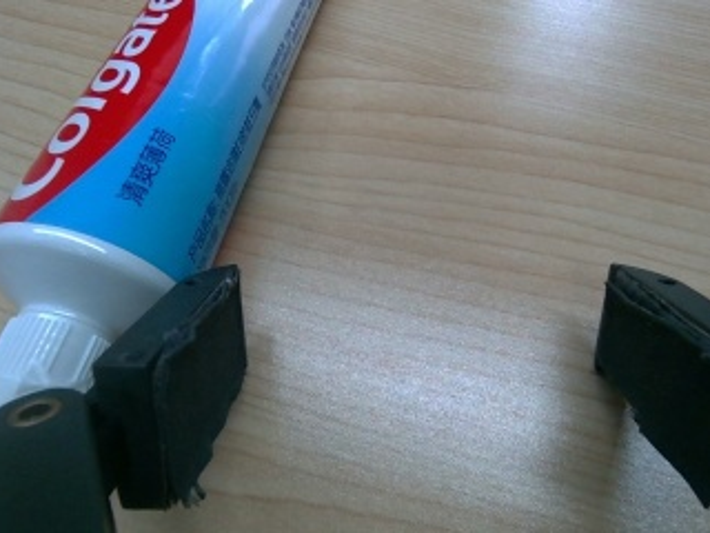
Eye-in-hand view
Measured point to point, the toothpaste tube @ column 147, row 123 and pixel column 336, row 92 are 6.6cm apart.
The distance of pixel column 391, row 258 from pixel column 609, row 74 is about 9.5cm.
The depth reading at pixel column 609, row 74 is 14.5cm.
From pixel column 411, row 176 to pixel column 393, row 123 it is 2.0cm.
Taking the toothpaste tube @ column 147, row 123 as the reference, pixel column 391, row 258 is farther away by 2.3cm.
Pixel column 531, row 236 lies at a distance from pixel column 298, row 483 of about 7.9cm.
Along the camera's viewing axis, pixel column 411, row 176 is 13.0cm out.
